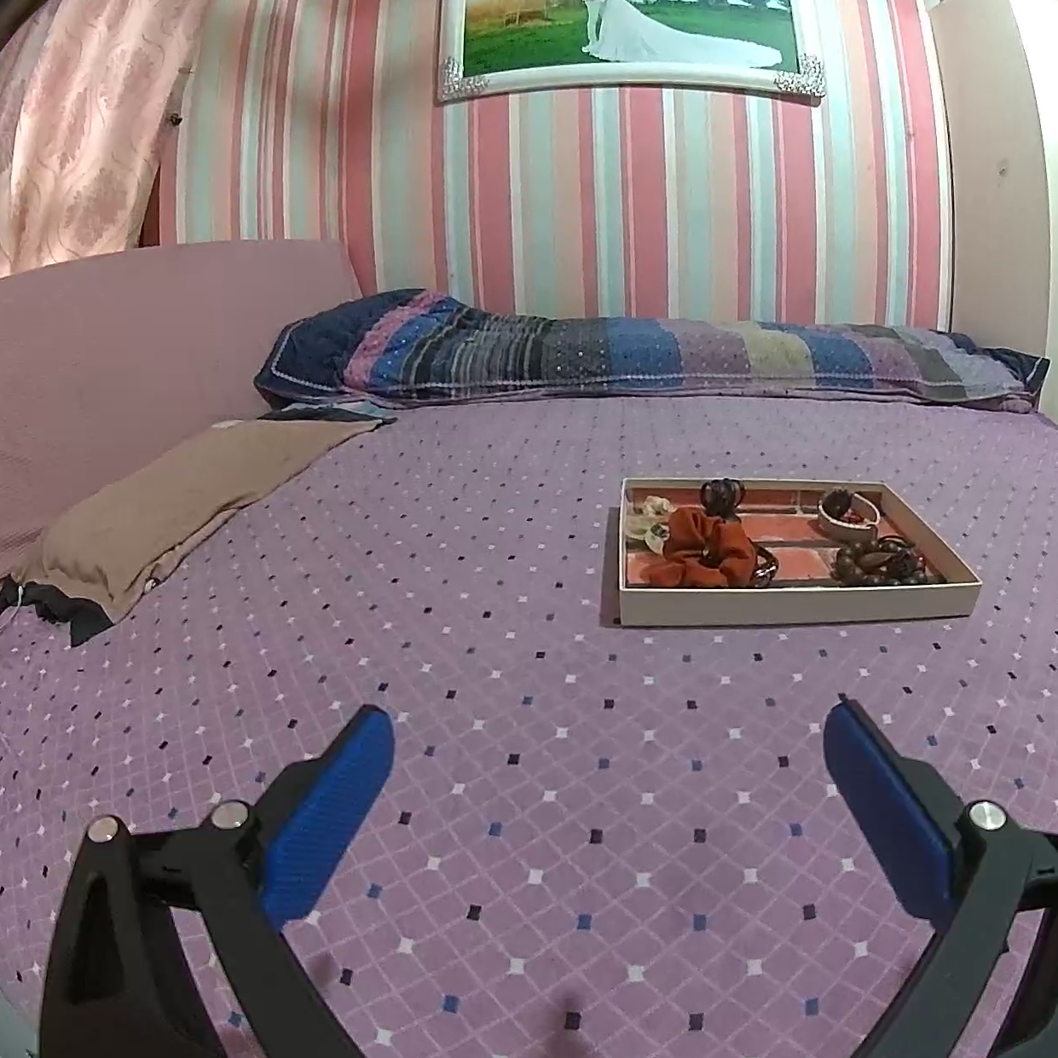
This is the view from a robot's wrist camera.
[INFO] the orange scrunchie at (696, 535) width (real): 80 mm
[INFO] farther from viewpoint the orange scrunchie at (696, 535) vs the purple dotted bedspread at (611, 878): The orange scrunchie
[INFO] distance from the orange scrunchie at (696, 535) to the purple dotted bedspread at (611, 878): 297 mm
